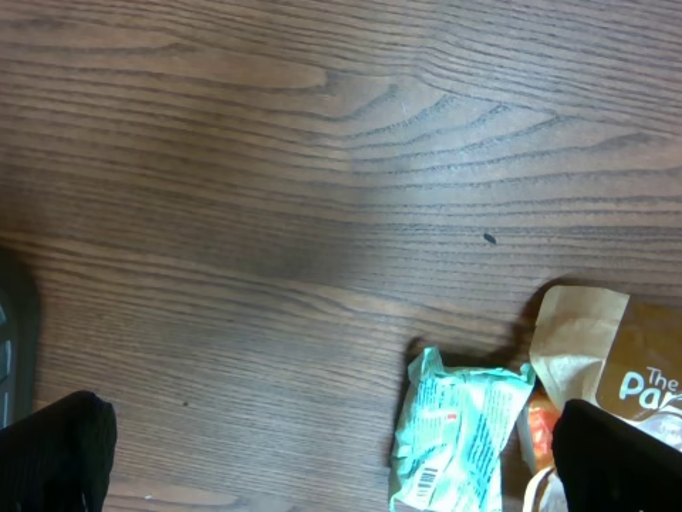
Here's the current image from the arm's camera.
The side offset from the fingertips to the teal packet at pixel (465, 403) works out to three inches to the right.
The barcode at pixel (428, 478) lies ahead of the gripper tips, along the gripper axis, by five inches.
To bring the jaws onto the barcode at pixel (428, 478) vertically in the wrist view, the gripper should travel seven inches down.
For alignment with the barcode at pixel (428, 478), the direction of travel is right.
